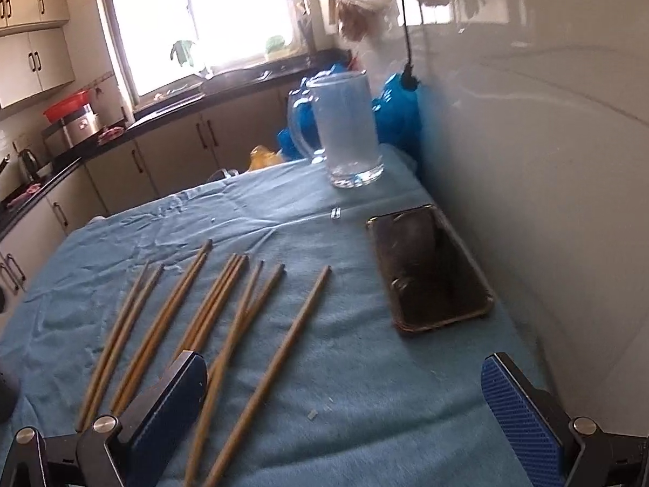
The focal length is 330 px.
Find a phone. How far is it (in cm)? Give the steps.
Position in the image: (429, 274)
Endpoints: (381, 280), (469, 254)
Size in the image = sqrt((469 - 381)^2 + (280 - 254)^2) = 92 px
Real size ≈ 8.4 cm
Depth = focal length * real size / size in the image = 330 * 8.4 / 92 = 30.1 cm
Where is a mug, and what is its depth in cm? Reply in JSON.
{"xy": [345, 128], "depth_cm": 41.5}
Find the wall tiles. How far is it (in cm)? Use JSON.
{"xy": [593, 155], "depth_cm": 21.8}
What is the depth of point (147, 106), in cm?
165.3
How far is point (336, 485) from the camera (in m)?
0.163
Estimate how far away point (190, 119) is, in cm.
130.5
